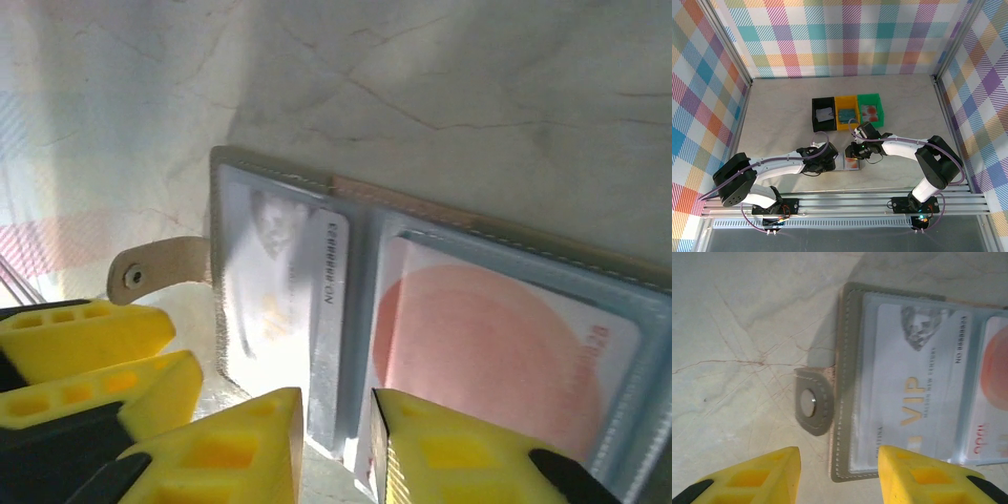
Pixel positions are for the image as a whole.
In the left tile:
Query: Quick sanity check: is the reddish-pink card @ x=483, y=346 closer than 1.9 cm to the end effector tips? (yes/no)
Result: No
